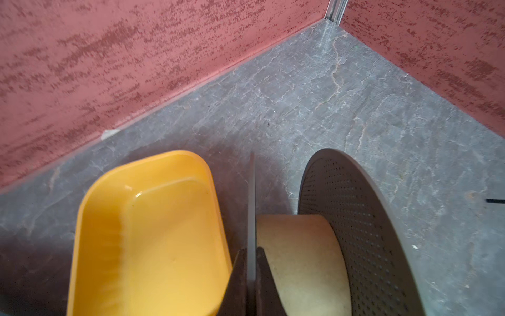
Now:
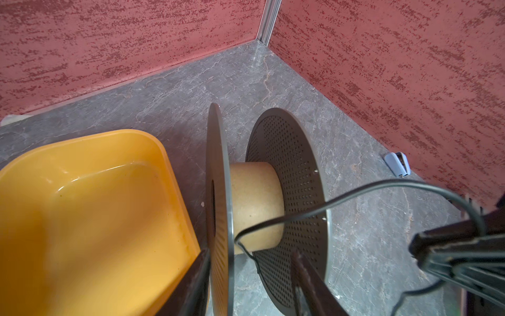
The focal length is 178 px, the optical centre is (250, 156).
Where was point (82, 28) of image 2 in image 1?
[147, 49]
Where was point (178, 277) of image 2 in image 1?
[221, 306]
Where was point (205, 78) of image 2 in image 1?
[260, 78]
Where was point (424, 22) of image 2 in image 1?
out of view
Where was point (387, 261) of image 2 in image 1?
out of view
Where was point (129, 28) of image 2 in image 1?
[185, 40]
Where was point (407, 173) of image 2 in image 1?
out of view
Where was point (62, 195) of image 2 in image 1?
[133, 205]
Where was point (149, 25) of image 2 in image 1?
[204, 32]
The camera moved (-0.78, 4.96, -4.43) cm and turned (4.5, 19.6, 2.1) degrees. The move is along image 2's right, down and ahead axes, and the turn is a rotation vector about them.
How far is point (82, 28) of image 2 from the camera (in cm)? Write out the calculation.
In image 1: (147, 49)
Lens distortion: small, but non-square pixels can throw off triangulation
Estimated depth ≈ 27.7 cm
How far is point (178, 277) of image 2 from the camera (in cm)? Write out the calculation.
In image 1: (221, 306)
Lens distortion: small, but non-square pixels can throw off triangulation
Estimated depth ≈ 23.0 cm
